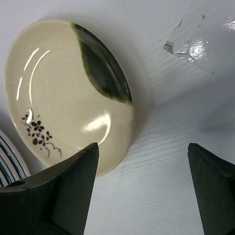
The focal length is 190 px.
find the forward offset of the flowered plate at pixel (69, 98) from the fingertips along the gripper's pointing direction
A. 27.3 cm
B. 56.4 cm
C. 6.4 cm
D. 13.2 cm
C
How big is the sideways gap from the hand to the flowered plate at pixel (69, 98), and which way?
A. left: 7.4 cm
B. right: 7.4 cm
A
